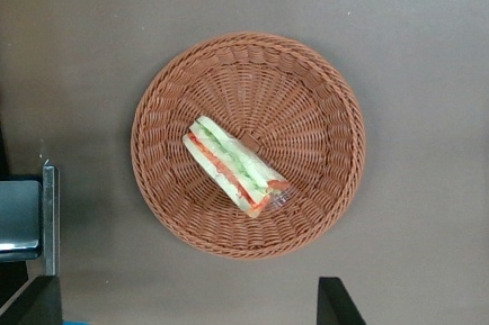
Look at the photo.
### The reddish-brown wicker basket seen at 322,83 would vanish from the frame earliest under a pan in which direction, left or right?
left

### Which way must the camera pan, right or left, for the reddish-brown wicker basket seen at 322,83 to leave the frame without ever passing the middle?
left

